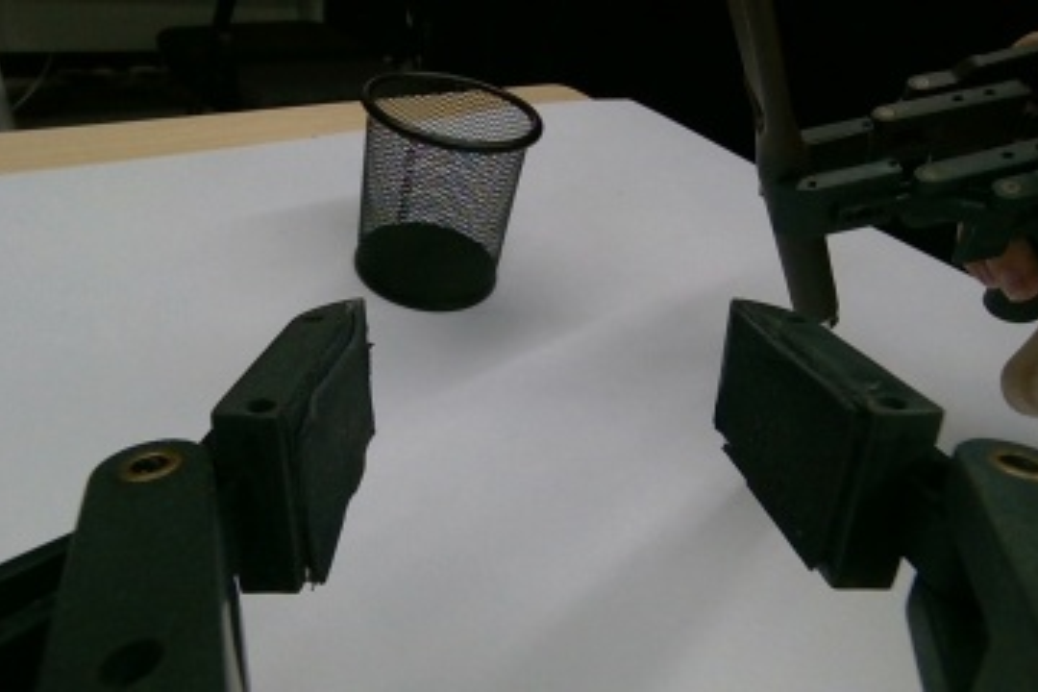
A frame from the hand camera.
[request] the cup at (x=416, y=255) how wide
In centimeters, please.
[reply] About 7.5 centimeters, judging by the image.
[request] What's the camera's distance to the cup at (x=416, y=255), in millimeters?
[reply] 320 millimeters or so.
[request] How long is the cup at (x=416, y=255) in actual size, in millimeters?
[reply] Approximately 127 millimeters.
